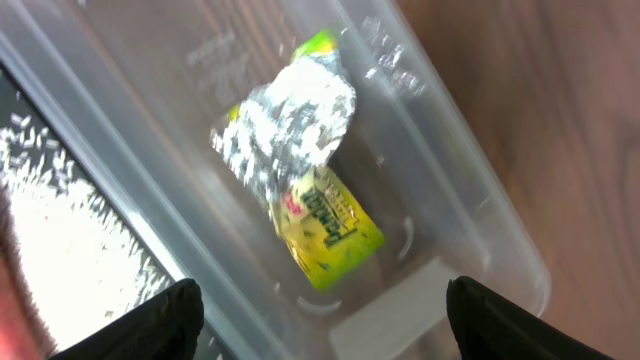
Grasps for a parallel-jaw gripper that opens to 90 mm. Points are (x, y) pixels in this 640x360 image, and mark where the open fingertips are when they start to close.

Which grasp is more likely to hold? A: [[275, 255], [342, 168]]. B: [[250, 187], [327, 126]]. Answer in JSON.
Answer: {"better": "A", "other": "finger_hits_object"}

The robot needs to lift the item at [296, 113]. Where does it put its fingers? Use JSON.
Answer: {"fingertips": [[257, 234], [358, 177]]}

